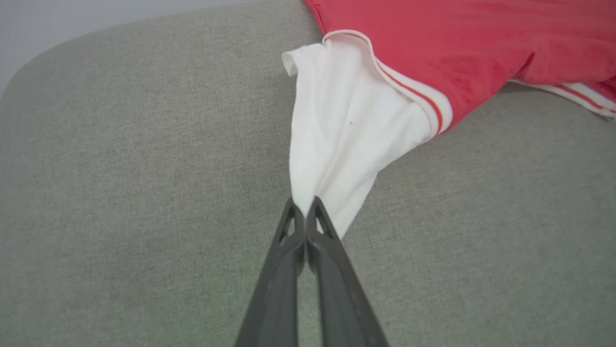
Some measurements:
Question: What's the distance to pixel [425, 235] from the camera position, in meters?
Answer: Roughly 0.178 meters.

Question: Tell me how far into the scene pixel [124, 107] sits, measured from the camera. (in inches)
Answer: Roughly 8.7 inches.

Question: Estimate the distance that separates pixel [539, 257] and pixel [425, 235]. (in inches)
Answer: Roughly 3.4 inches.

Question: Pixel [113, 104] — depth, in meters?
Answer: Roughly 0.222 meters.

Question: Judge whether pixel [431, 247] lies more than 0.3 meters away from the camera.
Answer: No.

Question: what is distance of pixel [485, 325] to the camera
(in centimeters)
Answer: Roughly 16.1 centimeters.

